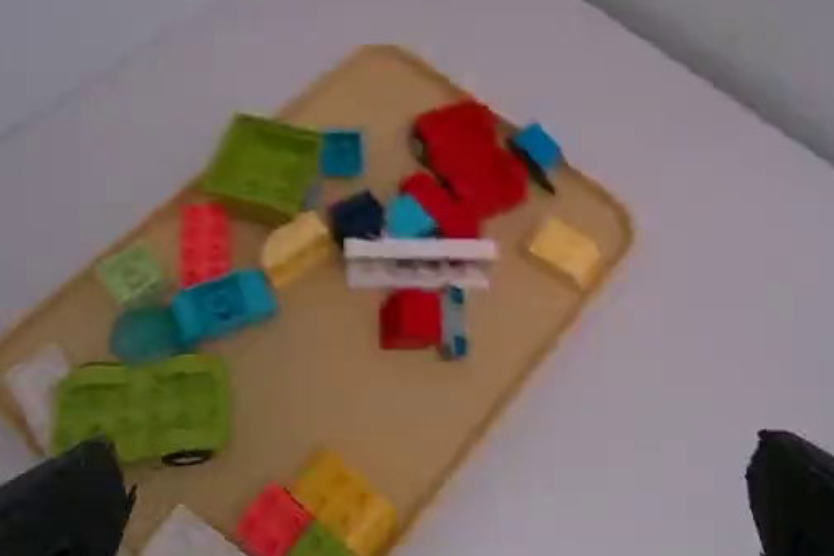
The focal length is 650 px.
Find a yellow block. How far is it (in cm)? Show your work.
Location: (329, 489)
Endpoints: (308, 469), (386, 540)
Apparent size = √((386 - 308)² + (540 - 469)²) = 105 px
Real size ≈ 6.0 cm
Depth = focal length · real size / apparent size = 650 · 6.0 / 105 = 37.1 cm
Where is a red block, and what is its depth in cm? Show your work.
Location: (274, 522)
Endpoints: (248, 509), (296, 542)
Apparent size = √((296 - 248)² + (542 - 509)²) = 58 px
Real size ≈ 3.2 cm
Depth = focal length · real size / apparent size = 650 · 3.2 / 58 = 35.9 cm
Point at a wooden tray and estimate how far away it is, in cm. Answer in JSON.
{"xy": [402, 411], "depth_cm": 40.6}
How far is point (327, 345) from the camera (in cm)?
42.1
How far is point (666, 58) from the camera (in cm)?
57.2
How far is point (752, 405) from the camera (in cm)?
42.9
